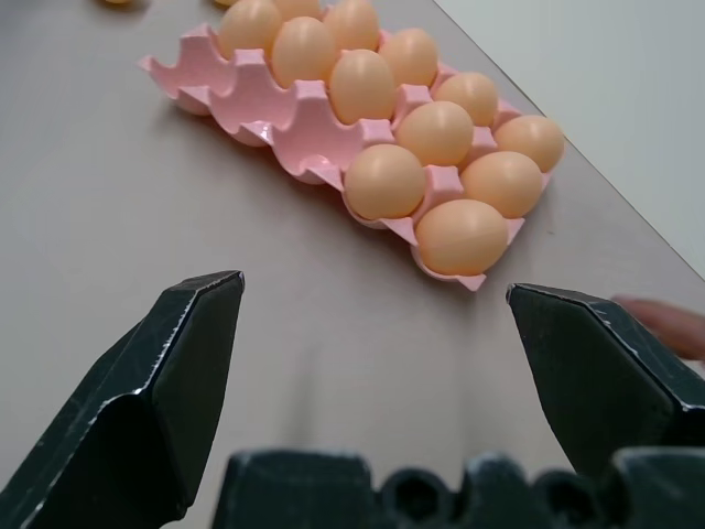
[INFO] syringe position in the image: no syringe in view
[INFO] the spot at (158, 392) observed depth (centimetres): 5.8
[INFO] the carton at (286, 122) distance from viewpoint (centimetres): 24.7
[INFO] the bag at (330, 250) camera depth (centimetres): no bag in this image
